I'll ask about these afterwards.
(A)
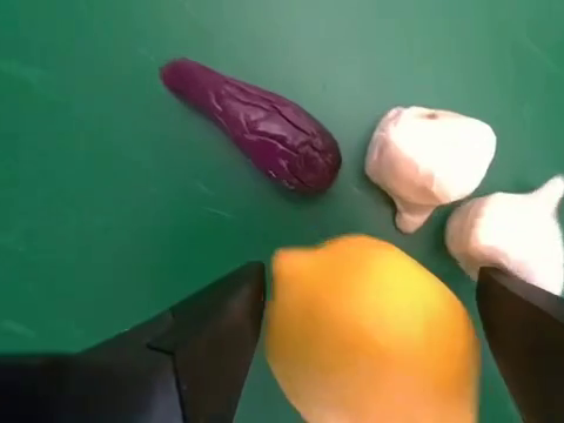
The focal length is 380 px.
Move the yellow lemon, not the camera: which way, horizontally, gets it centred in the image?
left

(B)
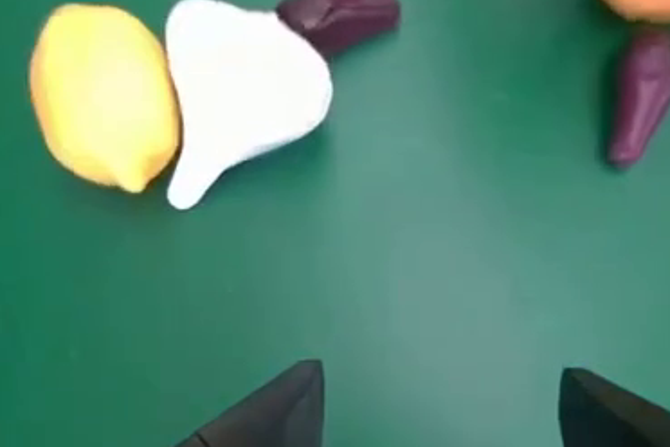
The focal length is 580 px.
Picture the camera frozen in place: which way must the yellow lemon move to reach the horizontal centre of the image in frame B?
right

